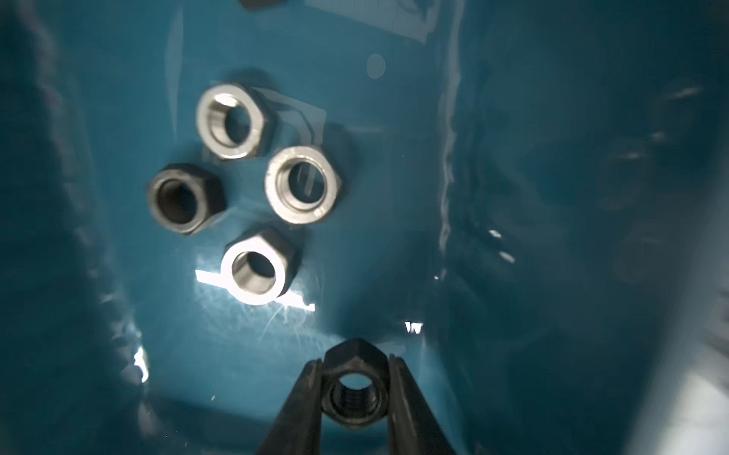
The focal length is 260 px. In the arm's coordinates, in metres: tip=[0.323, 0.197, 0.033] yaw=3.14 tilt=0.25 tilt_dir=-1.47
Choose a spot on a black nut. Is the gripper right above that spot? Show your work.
Black nut: pixel (355, 408)
Going straight down, the gripper lands at: (360, 373)
Gap right in the picture ≈ -0.001 m
Gap up in the picture ≈ -0.006 m
Picture right, in the arm's axes = (cos(yaw), sin(yaw)) = (cos(3.14), sin(3.14)) = (-1.000, 0.002)
Picture up, in the arm's axes = (-sin(yaw), cos(yaw)) = (-0.002, -1.000)
Move = gap right * picture right + gap up * picture up = -0.001 * (-1.000, 0.002) + (-0.006) * (-0.002, -1.000) = (0.001, 0.006) m
Goal = tip + move = (0.323, 0.197) + (0.001, 0.006) = (0.324, 0.203) m
Distance to move = sqrt(0.001^2 + 0.006^2) = 0.006 m
Lined up (within 0.02 m)? 0.006 < 0.02, so yes
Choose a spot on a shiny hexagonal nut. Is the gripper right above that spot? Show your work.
Shiny hexagonal nut: pixel (256, 270)
Going straight down, the gripper lands at: (360, 373)
Gap right in the picture ≈ -0.040 m
Gap up in the picture ≈ 0.033 m
Picture right, in the arm's axes = (cos(yaw), sin(yaw)) = (cos(3.14), sin(3.14)) = (-1.000, 0.002)
Picture up, in the arm's axes = (-sin(yaw), cos(yaw)) = (-0.002, -1.000)
Move = gap right * picture right + gap up * picture up = -0.040 * (-1.000, 0.002) + 0.033 * (-0.002, -1.000) = (0.040, -0.033) m
Goal = tip + move = (0.323, 0.197) + (0.040, -0.033) = (0.363, 0.164) m
Distance to move = sqrt(0.040^2 + (-0.033)^2) = 0.052 m
Lined up (within 0.02 m)? 0.052 >= 0.02, so no
